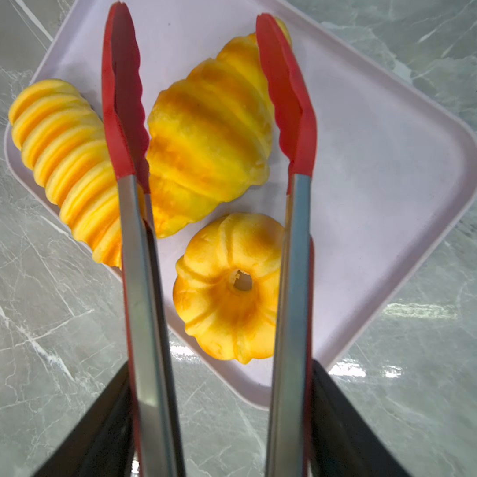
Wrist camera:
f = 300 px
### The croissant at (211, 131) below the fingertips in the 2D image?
No.

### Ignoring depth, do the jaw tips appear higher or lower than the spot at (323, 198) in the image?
In the image, the jaw tips appear lower than the spot at (323, 198).

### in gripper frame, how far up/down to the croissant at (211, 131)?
Go 49mm up.

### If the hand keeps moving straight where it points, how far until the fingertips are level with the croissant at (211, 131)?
Roughly 102mm ahead of the tips.

